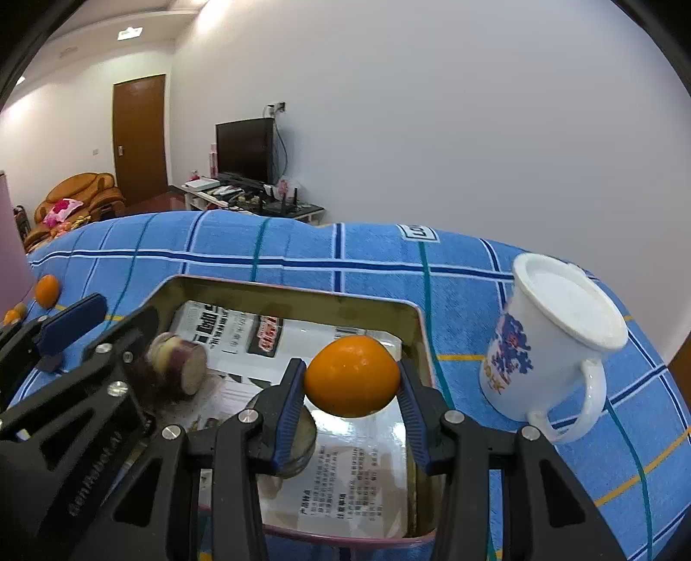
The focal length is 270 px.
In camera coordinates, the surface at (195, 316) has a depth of 20.0 centimeters.
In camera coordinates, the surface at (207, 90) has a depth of 175.9 centimeters.
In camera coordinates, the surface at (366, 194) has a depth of 126.3 centimeters.
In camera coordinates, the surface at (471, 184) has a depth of 91.1 centimeters.
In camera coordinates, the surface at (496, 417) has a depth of 16.0 centimeters.
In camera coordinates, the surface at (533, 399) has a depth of 13.5 centimeters.
